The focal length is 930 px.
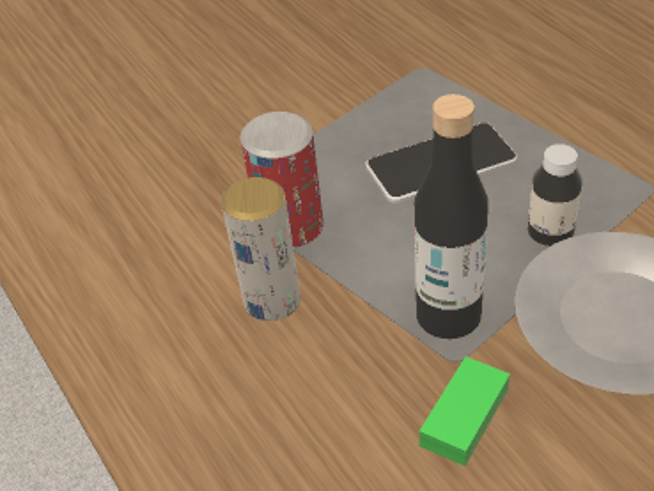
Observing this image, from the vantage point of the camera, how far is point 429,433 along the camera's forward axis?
28.74 inches

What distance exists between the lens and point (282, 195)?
0.782m

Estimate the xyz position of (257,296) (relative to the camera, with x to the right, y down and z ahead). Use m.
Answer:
(-0.061, 0.046, 0.832)

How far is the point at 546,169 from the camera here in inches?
33.41

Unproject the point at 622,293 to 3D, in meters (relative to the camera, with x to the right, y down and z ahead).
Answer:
(0.273, 0.044, 0.840)

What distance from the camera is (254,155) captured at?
2.767ft

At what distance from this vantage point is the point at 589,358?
0.785 m

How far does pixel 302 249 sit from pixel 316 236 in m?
0.019

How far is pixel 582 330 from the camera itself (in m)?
0.812

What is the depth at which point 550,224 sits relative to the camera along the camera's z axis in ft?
2.875

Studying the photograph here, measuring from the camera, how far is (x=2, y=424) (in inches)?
73.07

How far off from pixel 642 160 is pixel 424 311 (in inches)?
13.16

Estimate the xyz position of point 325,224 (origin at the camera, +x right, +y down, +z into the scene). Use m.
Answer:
(-0.001, -0.021, 0.944)

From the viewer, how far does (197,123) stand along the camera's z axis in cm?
108.3
